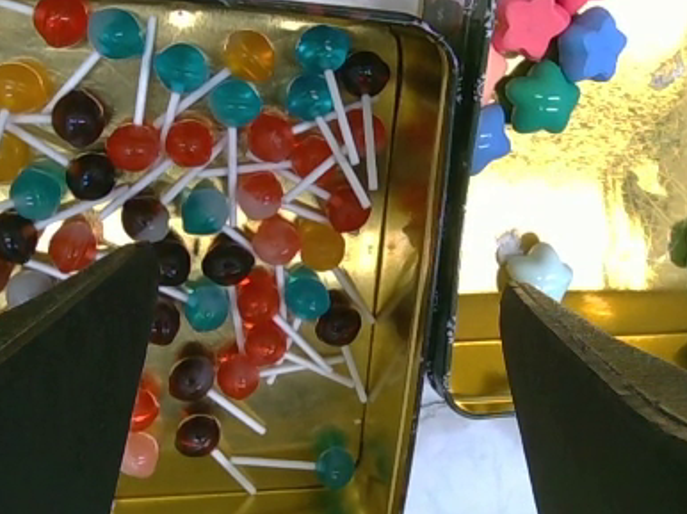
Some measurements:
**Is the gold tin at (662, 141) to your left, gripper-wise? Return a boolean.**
false

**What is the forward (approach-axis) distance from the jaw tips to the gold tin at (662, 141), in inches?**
3.6 inches along the approach axis.

